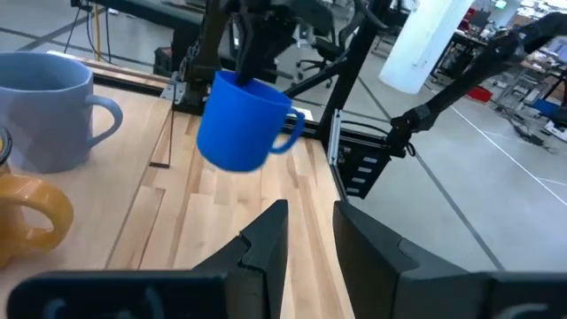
how far away is pixel column 365, row 155 from the camera in this shot Close to 87.7 centimetres.
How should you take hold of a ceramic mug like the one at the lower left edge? Gently, by the handle or rim.
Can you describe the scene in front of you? Black gripper fingers reach over a light wooden tabletop, with a grey-blue mug and a yellow-orange mug at the left. A bright blue mug is tilted in the air near the end of a dark robot arm. Behind the table is a workshop-like room with a pale grey floor, chairs and cluttered benches.
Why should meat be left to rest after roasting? Resting helps the meat hold on to its juices when it is sliced.
Using depth, how far is the blue mug at column 244, row 120 from pixel column 519, row 241? approx 285.1 centimetres
70 centimetres — is pixel column 43, row 74 closer than that to the camera? Yes or no? yes
Pick the farther one: pixel column 191, row 57 or the blue mug at column 244, row 120. Pixel column 191, row 57.
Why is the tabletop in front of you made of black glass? It isn't; it looks like light wood.
